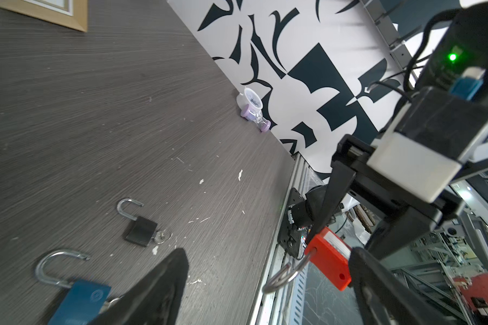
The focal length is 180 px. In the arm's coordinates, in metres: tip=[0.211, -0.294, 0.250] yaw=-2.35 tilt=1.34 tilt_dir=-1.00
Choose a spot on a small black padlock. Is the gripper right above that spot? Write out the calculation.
Small black padlock: pixel (141, 233)
Going straight down, the gripper lands at: (130, 314)
Gap right in the picture ≈ -0.026 m (as if seen from straight overhead; perspective puts the point's pixel right of the landing spot)
Gap up in the picture ≈ 0.079 m
Picture right, in the arm's axes = (cos(yaw), sin(yaw)) = (cos(-2.35), sin(-2.35)) = (-0.703, -0.711)
Picture up, in the arm's axes = (-sin(yaw), cos(yaw)) = (0.711, -0.703)
Move = gap right × picture right + gap up × picture up = -0.026 × (-0.703, -0.711) + 0.079 × (0.711, -0.703) = (0.074, -0.037) m
Target = tip + move = (0.211, -0.294) + (0.074, -0.037) = (0.285, -0.331) m
Length of the move = √(0.074² + (-0.037)²) = 0.083 m
Lined up (within 0.02 m)? 0.083 ≥ 0.02, so no
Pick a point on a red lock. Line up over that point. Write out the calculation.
Red lock: pixel (331, 255)
Going straight down, the gripper lands at: (130, 314)
Gap right in the picture ≈ 0.079 m
Gap up in the picture ≈ 0.021 m
Picture right, in the arm's axes = (cos(yaw), sin(yaw)) = (cos(-2.35), sin(-2.35)) = (-0.703, -0.711)
Picture up, in the arm's axes = (-sin(yaw), cos(yaw)) = (0.711, -0.703)
Move = gap right × picture right + gap up × picture up = 0.079 × (-0.703, -0.711) + 0.021 × (0.711, -0.703) = (-0.041, -0.071) m
Target = tip + move = (0.211, -0.294) + (-0.041, -0.071) = (0.170, -0.365) m
Length of the move = √((-0.041)² + (-0.071)²) = 0.082 m
Already lined up (within 0.02 m)? 0.082 ≥ 0.02, so no
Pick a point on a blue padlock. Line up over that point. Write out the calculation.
Blue padlock: pixel (82, 304)
Going straight down, the gripper lands at: (130, 314)
Gap right in the picture ≈ -0.049 m
Gap up in the picture ≈ 0.003 m
Picture right, in the arm's axes = (cos(yaw), sin(yaw)) = (cos(-2.35), sin(-2.35)) = (-0.703, -0.711)
Picture up, in the arm's axes = (-sin(yaw), cos(yaw)) = (0.711, -0.703)
Move = gap right × picture right + gap up × picture up = -0.049 × (-0.703, -0.711) + 0.003 × (0.711, -0.703) = (0.037, 0.033) m
Target = tip + move = (0.211, -0.294) + (0.037, 0.033) = (0.248, -0.261) m
Length of the move = √(0.037² + 0.033²) = 0.050 m
Already lined up (within 0.02 m)? 0.050 ≥ 0.02, so no
